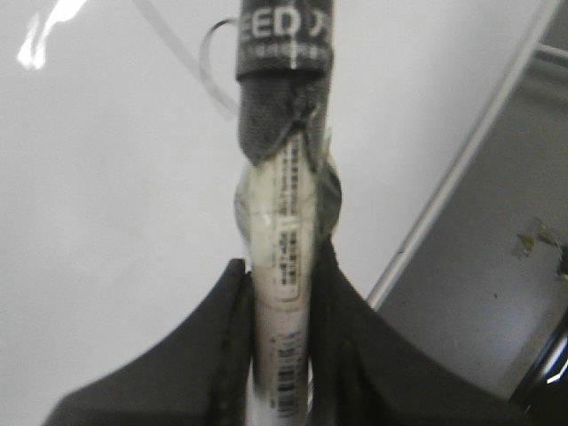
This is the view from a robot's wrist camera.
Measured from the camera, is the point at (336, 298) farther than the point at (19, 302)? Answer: No
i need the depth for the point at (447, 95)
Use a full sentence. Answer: The z-distance from the camera to the point at (447, 95) is 34.5 cm.
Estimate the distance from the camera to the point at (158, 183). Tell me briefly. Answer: The camera depth at the point at (158, 183) is 26.6 cm.
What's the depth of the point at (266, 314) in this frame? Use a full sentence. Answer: Relative to the camera, the point at (266, 314) sits at a depth of 10.4 cm.
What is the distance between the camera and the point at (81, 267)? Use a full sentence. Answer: The distance from the camera to the point at (81, 267) is 25.7 cm.
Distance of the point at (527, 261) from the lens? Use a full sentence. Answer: In this image, the depth of the point at (527, 261) is roughly 97.8 cm.
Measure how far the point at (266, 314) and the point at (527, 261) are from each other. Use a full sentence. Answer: The point at (527, 261) lies at a distance from the point at (266, 314) of about 103.8 cm.
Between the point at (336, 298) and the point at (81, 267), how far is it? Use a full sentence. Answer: The segment joining the point at (81, 267) and the point at (336, 298) has a length of 20.8 cm.
